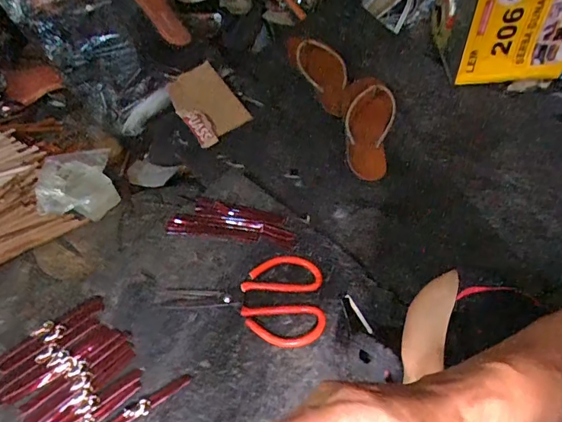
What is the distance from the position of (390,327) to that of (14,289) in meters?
0.535

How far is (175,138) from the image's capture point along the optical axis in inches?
32.67

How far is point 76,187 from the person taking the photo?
0.713 m

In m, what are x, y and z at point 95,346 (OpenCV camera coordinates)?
(-0.236, 0.172, 0.572)

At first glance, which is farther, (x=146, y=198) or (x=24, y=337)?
(x=146, y=198)

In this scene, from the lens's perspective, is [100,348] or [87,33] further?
[87,33]

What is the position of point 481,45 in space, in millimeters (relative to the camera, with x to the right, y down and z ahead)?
(400, -330, 895)

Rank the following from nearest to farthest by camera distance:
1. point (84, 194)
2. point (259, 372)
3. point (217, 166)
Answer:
point (259, 372)
point (84, 194)
point (217, 166)

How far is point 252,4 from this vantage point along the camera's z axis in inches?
38.92

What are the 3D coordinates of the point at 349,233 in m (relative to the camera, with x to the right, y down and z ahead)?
(0.108, 0.035, 0.704)

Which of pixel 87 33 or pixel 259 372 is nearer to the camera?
pixel 259 372

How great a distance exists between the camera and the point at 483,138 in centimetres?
82.3

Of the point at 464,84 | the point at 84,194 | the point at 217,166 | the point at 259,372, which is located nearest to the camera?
the point at 259,372

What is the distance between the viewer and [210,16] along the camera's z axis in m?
1.018

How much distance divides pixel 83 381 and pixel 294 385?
257mm

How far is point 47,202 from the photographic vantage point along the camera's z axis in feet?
2.314

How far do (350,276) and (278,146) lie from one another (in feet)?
0.944

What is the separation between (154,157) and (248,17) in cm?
40.2

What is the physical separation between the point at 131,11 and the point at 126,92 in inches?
6.39

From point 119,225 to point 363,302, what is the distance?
39.4 cm

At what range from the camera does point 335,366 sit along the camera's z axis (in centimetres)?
56.8

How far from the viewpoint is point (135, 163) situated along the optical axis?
0.833 m

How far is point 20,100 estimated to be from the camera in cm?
87.6
